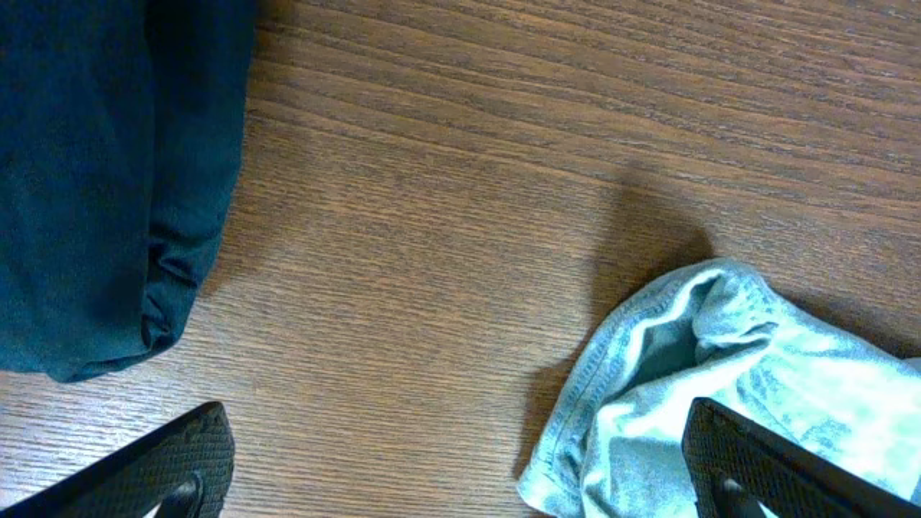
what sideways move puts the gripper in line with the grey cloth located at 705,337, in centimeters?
8.0cm to the right
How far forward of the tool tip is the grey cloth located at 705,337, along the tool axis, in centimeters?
about 5.5cm
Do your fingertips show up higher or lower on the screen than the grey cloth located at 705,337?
lower
